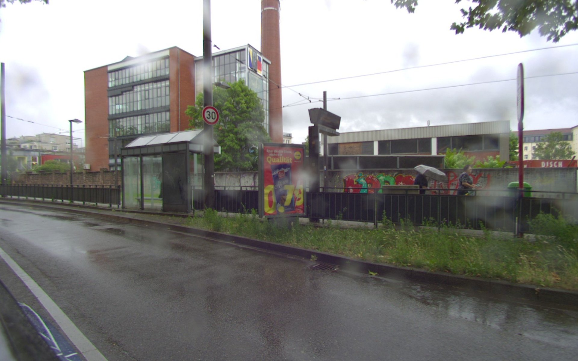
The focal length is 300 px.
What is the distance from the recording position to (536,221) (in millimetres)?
4893

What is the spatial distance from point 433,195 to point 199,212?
7871mm

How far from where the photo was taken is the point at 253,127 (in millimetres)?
32770

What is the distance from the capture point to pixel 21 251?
21.3 feet

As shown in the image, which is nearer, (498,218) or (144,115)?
(498,218)

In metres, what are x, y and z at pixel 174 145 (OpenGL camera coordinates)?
(-4.10, 1.25, -11.18)

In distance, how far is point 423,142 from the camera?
21900mm

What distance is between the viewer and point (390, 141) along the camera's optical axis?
22862 millimetres

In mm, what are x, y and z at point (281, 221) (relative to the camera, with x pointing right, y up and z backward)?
(-82, -1039, -7634)

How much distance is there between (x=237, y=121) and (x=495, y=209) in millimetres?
28790

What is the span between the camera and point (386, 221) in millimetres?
7345

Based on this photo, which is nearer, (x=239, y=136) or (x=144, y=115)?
(x=239, y=136)

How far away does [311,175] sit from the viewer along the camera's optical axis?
8.45 metres

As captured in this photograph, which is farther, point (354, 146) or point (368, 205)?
point (354, 146)

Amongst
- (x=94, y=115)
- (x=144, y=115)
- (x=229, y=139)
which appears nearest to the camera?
(x=229, y=139)

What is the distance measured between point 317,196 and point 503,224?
4.21 m

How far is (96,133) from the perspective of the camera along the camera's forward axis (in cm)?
4518

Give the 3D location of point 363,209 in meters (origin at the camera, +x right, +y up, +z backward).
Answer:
(2.02, -0.75, -7.70)

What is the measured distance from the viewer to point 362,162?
57.1ft

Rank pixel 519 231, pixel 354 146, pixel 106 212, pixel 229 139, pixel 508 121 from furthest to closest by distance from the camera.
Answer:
pixel 229 139, pixel 354 146, pixel 508 121, pixel 106 212, pixel 519 231

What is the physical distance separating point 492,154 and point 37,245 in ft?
78.0

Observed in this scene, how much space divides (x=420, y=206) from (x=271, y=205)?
3536 millimetres

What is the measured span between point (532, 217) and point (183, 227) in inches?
334
